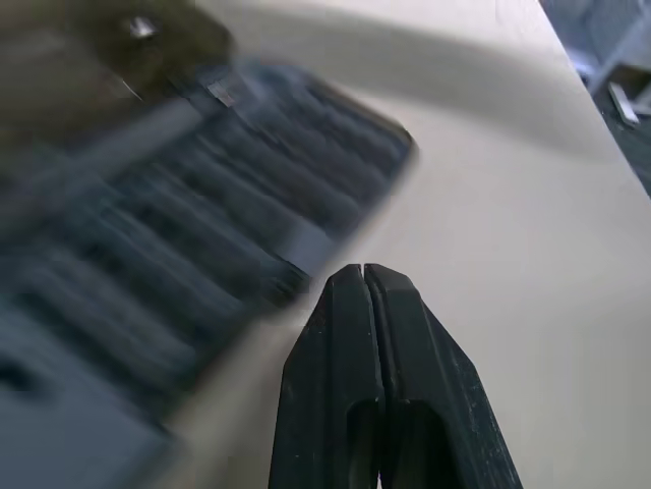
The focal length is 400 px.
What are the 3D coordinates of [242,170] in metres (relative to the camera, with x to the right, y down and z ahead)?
(-0.026, -0.023, 0.123)

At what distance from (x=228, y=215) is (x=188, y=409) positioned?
52 millimetres

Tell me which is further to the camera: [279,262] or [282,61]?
[282,61]

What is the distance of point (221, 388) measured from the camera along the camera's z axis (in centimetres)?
8.8

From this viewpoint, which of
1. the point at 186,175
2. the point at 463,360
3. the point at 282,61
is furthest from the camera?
the point at 282,61

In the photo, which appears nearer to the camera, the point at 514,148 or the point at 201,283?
the point at 201,283

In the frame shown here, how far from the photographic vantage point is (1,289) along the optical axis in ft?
0.300

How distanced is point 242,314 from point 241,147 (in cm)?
5.7

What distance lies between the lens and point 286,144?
13.1 cm

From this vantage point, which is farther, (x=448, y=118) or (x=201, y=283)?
(x=448, y=118)

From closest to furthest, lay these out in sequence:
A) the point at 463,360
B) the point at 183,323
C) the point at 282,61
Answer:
the point at 463,360 → the point at 183,323 → the point at 282,61

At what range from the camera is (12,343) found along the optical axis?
0.085 metres

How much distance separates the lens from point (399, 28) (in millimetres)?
220

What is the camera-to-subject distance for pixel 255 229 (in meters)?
0.112

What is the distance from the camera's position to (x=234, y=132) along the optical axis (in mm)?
131

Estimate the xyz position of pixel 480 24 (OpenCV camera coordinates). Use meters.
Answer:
(0.097, -0.138, 0.248)

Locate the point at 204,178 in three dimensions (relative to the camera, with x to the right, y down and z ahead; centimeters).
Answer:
(-3.6, -2.0, 12.0)

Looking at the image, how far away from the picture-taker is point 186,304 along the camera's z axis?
0.097m

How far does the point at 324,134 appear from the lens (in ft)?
0.445

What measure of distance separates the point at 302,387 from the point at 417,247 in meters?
0.081

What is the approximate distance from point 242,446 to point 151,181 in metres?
0.078
